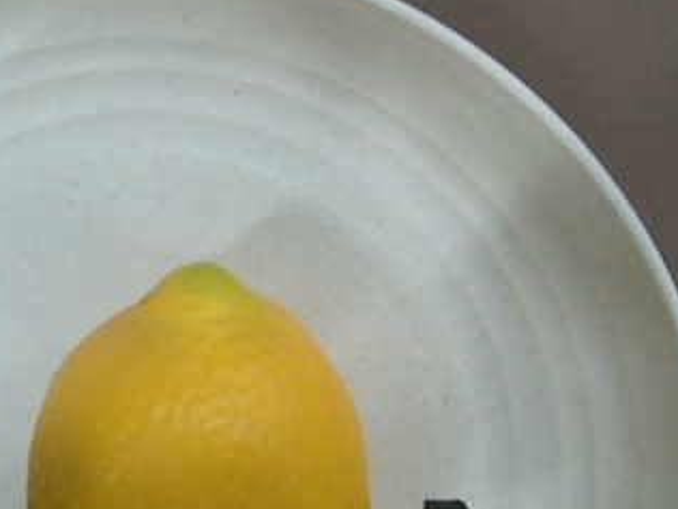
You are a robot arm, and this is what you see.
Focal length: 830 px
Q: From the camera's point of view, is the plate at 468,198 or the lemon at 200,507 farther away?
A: The plate.
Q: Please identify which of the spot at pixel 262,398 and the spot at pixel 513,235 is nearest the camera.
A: The spot at pixel 262,398.
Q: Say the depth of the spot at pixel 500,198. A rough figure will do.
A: 0.16 m.
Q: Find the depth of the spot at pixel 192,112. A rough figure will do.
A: 0.16 m.
